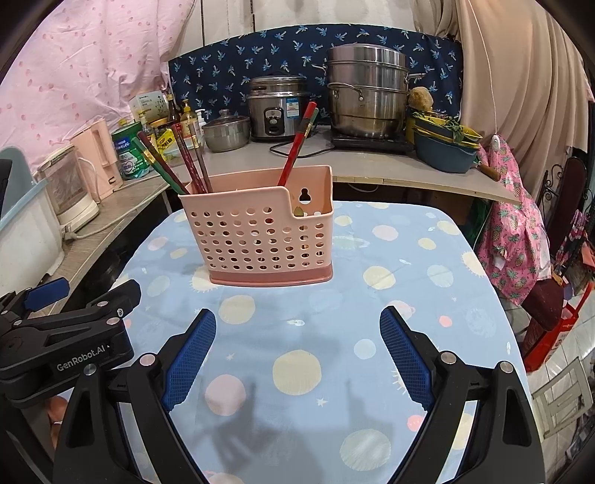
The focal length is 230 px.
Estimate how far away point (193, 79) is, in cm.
85.0
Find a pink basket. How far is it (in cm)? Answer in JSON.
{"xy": [251, 239], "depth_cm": 27.6}
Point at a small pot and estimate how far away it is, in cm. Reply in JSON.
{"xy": [226, 133], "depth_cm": 72.2}
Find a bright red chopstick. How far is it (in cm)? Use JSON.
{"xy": [306, 120], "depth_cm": 22.7}
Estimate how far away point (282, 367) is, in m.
0.23
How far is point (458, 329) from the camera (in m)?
0.23
